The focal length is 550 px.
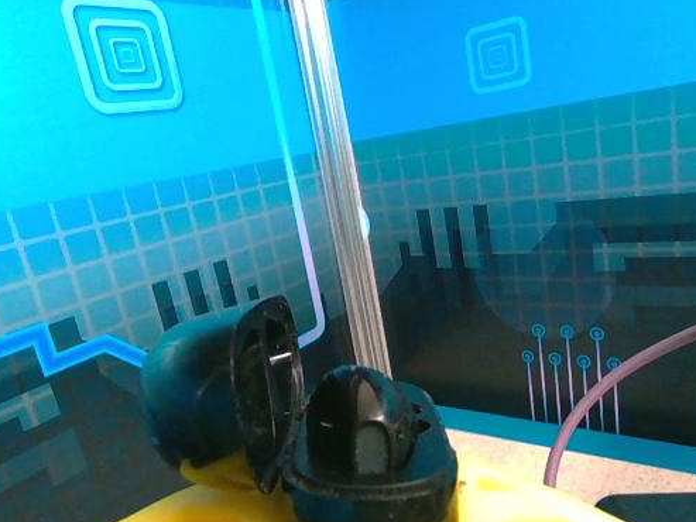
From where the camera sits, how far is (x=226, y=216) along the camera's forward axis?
2.252 feet

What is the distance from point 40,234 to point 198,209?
17.9cm

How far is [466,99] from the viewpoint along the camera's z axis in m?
0.685

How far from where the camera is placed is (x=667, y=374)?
0.622 m

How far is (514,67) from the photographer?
63.9 cm

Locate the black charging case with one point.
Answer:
(366,443)

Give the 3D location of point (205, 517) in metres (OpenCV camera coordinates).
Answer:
(-0.016, 0.030, 0.062)

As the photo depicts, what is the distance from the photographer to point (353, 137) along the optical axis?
2.641 ft

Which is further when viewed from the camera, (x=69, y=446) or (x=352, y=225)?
(x=352, y=225)

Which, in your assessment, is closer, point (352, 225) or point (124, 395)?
point (124, 395)

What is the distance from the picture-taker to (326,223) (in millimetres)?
826

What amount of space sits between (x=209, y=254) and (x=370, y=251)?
0.267 m

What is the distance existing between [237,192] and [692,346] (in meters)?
0.565

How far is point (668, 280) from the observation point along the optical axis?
1.953ft

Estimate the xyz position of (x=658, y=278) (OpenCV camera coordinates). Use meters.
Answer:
(0.348, 0.020, 0.602)

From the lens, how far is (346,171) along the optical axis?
80.7 centimetres

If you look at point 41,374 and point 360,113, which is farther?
point 360,113

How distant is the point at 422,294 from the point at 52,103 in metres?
0.515
